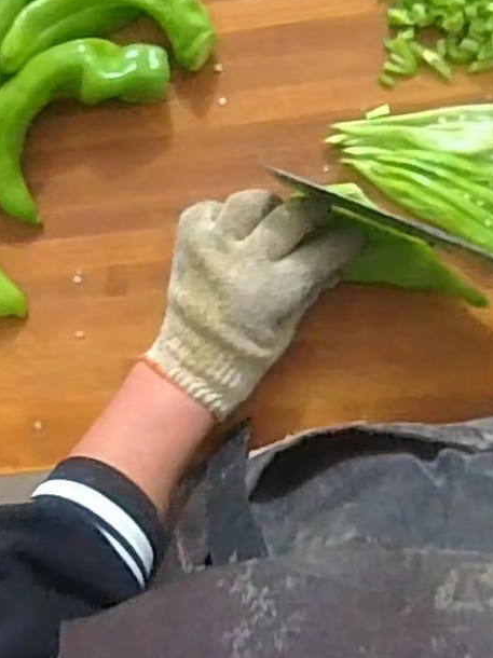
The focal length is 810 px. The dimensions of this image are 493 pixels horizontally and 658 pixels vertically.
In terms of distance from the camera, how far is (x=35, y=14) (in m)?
0.508

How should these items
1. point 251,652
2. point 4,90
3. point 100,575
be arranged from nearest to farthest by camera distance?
point 251,652, point 100,575, point 4,90

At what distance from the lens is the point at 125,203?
0.545m

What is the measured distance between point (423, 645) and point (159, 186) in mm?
378

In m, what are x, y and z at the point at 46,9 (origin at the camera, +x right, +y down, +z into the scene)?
(-0.132, -0.212, 0.509)

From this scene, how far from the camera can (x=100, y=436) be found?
46.4 cm

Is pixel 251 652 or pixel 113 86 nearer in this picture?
pixel 251 652

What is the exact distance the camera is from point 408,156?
51.9 centimetres

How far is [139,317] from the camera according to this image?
1.796ft

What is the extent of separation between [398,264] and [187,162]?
0.509 feet

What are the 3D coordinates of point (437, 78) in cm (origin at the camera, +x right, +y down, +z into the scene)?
(12.4, -16.4, 52.8)

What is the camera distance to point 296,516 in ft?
1.326

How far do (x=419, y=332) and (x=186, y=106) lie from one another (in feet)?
0.709

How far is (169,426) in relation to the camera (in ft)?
1.538

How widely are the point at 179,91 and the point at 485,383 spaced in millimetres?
278

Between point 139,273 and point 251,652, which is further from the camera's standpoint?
point 139,273

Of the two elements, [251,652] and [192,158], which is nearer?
[251,652]

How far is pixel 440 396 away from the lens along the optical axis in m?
0.540

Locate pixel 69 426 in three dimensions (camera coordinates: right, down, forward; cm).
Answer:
(-12.3, 6.7, 55.5)

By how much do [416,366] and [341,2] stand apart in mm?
247

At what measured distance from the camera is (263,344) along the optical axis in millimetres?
479

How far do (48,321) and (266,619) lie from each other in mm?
342

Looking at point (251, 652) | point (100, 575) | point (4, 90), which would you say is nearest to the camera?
point (251, 652)
